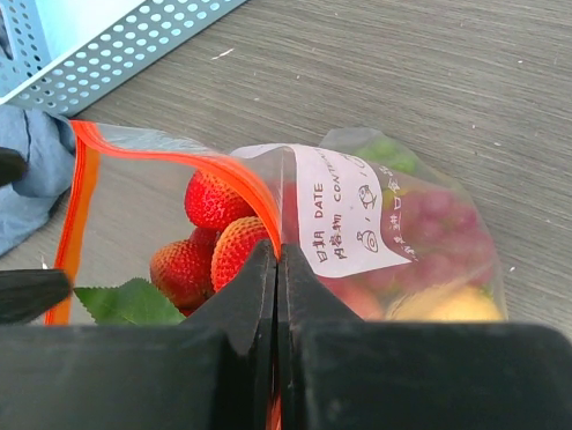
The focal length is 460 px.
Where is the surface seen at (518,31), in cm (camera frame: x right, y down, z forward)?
(17.5, -13.8, 33.3)

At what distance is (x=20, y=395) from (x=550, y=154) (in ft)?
1.174

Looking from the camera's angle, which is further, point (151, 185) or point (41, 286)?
point (151, 185)

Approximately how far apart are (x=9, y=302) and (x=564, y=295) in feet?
1.063

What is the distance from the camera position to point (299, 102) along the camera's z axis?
1.289 ft

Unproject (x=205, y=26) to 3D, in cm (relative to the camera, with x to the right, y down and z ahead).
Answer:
(-7.8, -18.2, 42.8)

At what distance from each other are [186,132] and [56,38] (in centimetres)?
22.0

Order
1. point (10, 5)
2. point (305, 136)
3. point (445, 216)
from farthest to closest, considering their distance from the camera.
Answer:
point (10, 5), point (305, 136), point (445, 216)

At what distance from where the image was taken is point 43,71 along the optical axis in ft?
1.299

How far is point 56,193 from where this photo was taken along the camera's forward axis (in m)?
0.461

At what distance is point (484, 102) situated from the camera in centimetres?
33.8

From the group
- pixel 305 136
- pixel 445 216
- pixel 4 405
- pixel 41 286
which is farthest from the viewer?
pixel 305 136

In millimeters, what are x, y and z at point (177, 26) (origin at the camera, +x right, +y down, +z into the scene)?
(-101, -175, 412)

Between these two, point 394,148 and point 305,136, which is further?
point 305,136

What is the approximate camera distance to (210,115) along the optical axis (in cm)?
42.4

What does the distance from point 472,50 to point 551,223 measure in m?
0.143

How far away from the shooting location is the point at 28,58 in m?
0.472

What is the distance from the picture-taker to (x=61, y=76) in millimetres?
413

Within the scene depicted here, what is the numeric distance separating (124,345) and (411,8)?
1.289 ft

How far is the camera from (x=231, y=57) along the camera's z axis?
0.422 metres

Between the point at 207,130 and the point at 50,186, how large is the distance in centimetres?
17.5

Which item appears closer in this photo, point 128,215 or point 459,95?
point 459,95

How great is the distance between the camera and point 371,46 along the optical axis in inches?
14.72
